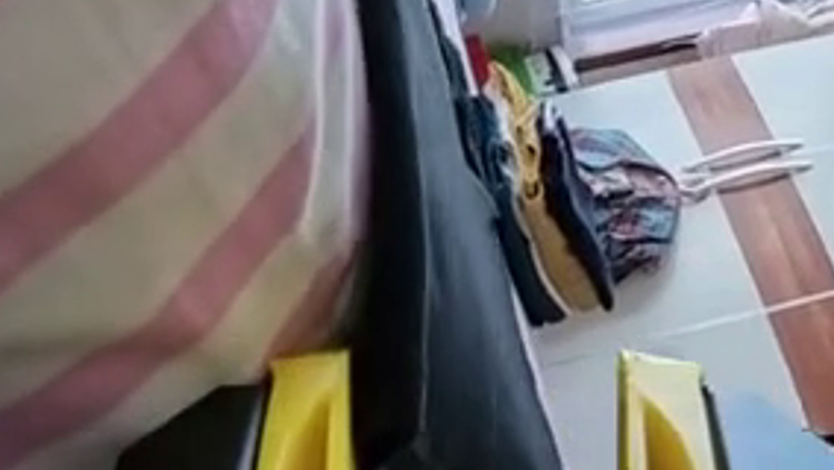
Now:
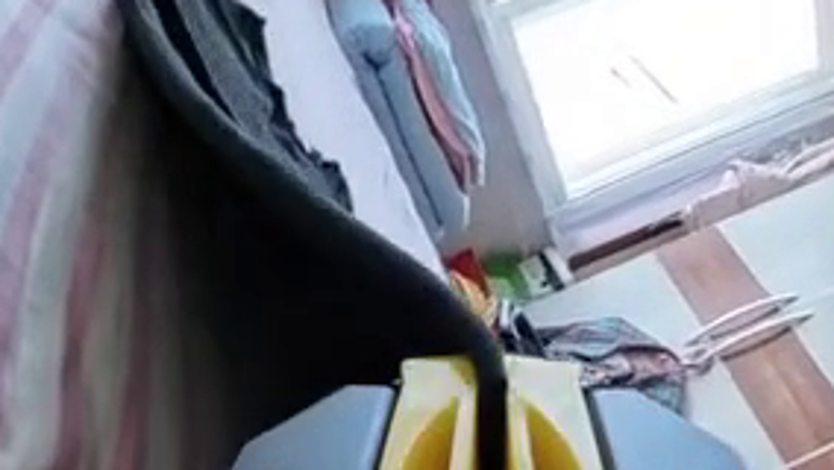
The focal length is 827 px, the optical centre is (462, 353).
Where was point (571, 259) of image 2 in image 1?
[577, 61]
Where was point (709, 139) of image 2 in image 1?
out of view
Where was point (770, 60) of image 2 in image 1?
out of view
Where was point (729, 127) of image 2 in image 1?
out of view
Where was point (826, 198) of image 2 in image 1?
out of view
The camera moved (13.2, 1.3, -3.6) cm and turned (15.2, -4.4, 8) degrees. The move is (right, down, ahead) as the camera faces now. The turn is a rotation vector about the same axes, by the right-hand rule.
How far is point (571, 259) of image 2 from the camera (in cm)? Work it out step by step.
Same point in image 1: (577, 61)
Lens distortion: too large to triangulate
Estimated depth ≈ 302.7 cm
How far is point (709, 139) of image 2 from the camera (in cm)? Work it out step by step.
Same point in image 1: out of view, so can't triangulate
Estimated depth ≈ 306.3 cm
